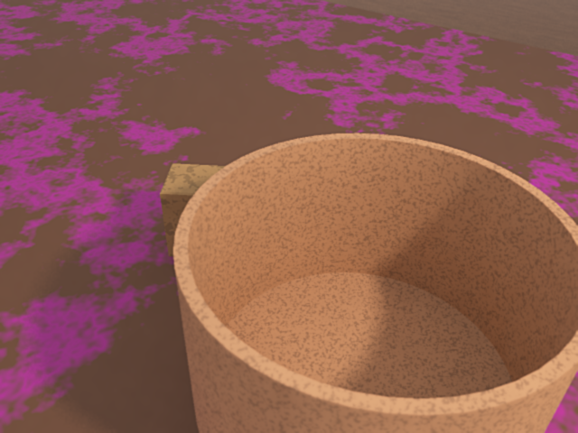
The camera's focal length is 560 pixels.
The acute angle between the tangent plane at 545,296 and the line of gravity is 0°.
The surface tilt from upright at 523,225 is 0°.
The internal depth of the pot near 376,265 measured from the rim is 7.7 cm.
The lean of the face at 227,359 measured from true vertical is 0°.
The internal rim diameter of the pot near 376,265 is 12.8 cm.
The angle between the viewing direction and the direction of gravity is 53°.
